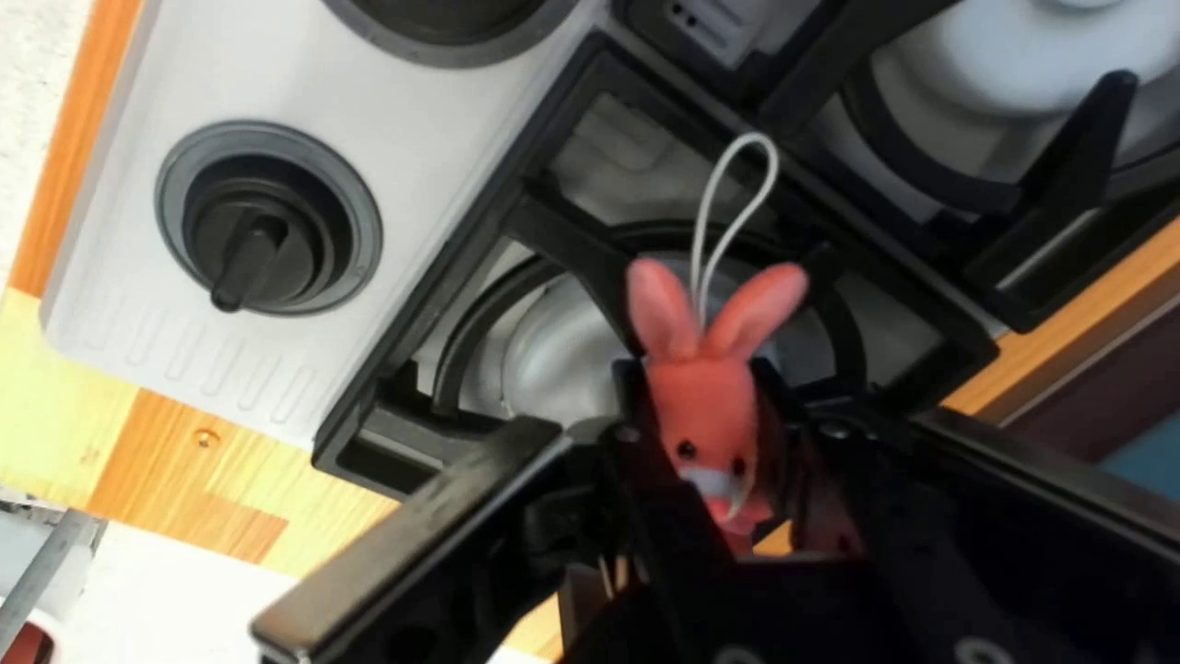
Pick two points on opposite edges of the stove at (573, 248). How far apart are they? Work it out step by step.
Actual span ~ 25.7 cm
Edge pixels: (64, 248), (1132, 248)
Apparent span = 1132 - 64 = 1068 px
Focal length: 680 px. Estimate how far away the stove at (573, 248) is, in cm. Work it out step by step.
Depth = focal length * actual span / apparent span = 680 * 25.7 / 1068 = 16.4 cm
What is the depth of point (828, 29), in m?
0.12
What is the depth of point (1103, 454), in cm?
22.0
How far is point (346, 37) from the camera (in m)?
0.14
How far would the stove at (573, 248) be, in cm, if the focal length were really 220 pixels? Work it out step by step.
Depth = focal length * actual span / apparent span = 220 * 25.7 / 1068 = 5.3 cm
